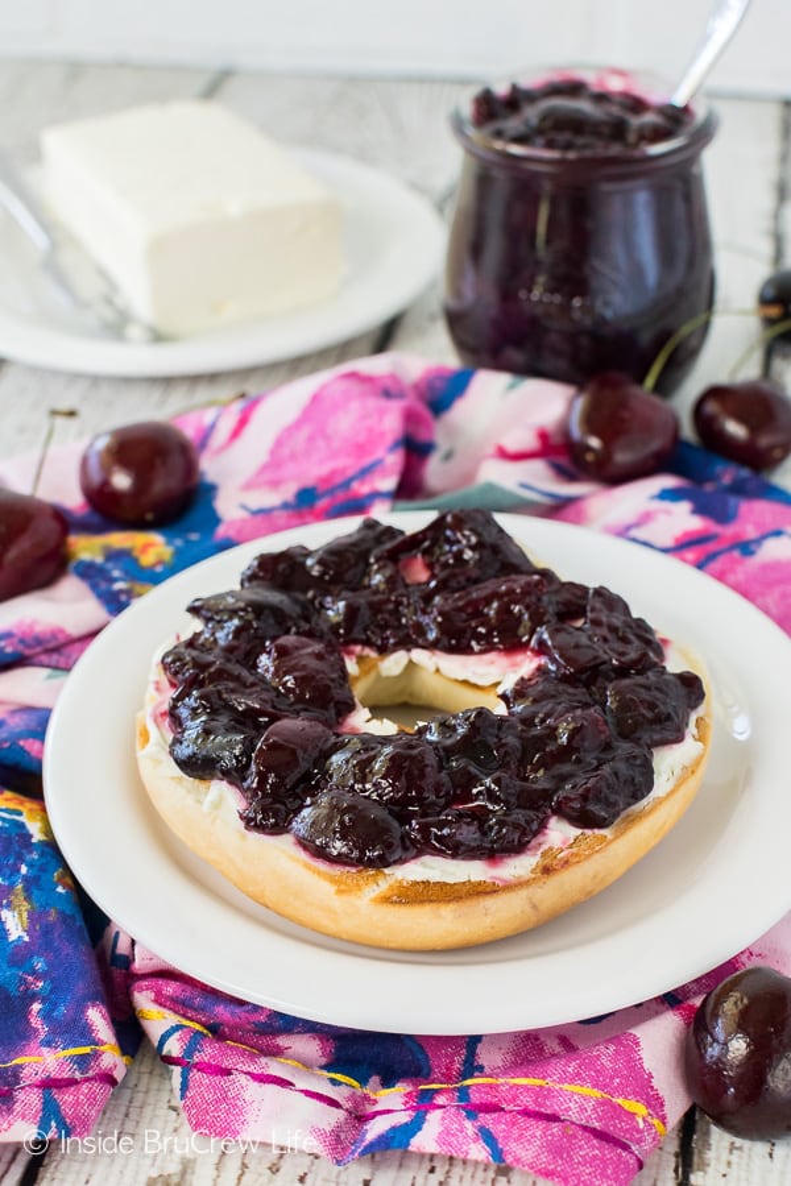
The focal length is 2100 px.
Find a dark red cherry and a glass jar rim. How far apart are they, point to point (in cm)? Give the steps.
Dark red cherry: at (140, 473), depth ≈ 51.3 cm
Glass jar rim: at (585, 157), depth ≈ 51.9 cm
Offset in the image plane ≈ 13.5 cm
Depth offset = 51.9 − 51.3 = 0.6 cm
Total distance = √(offset in the image plane² + depth offset²) = √(13.5² + 0.6²) = 13.5 cm
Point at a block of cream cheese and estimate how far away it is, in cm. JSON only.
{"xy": [194, 214], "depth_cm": 59.4}
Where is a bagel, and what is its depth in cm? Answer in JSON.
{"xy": [429, 776], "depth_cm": 39.6}
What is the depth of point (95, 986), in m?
0.405
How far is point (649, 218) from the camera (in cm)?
53.4
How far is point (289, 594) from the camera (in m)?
0.449
